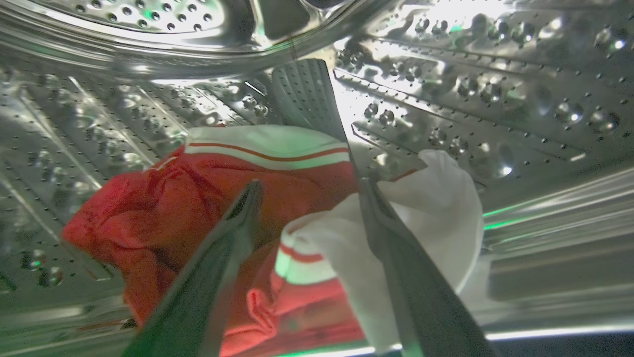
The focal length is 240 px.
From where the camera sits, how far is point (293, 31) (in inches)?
11.55

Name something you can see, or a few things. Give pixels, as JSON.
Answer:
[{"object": "perforated steel drum", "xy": [446, 74]}, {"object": "clothes", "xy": [163, 213]}]

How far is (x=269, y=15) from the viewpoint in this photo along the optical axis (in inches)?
10.78

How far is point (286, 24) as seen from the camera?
0.285 meters
